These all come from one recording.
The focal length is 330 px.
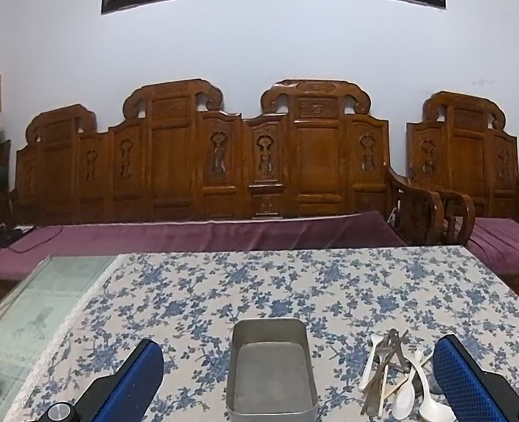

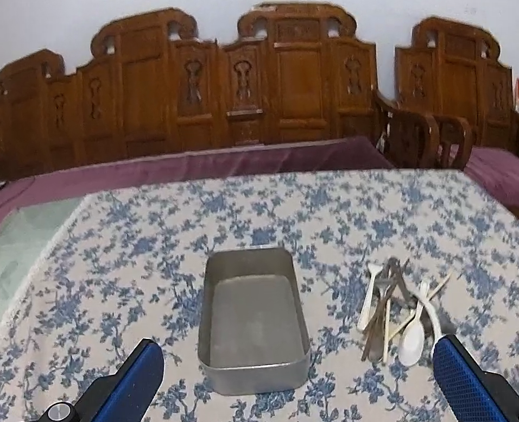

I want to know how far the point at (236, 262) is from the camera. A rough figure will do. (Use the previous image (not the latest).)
The point at (236, 262) sits about 88 centimetres away.

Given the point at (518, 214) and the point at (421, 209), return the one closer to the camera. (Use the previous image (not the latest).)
The nearer one is the point at (421, 209).

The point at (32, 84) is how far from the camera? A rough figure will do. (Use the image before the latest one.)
Roughly 158 centimetres.

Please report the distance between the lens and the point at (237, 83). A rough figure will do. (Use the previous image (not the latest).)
About 154 centimetres from the camera.

